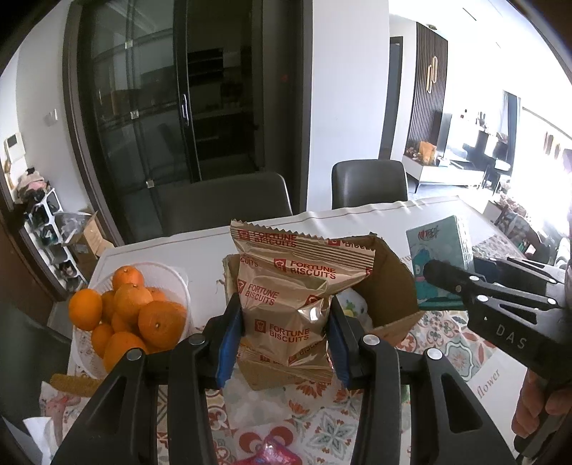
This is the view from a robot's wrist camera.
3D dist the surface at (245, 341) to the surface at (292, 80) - 1.552 m
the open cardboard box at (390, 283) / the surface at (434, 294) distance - 0.167 m
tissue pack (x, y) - (439, 250)
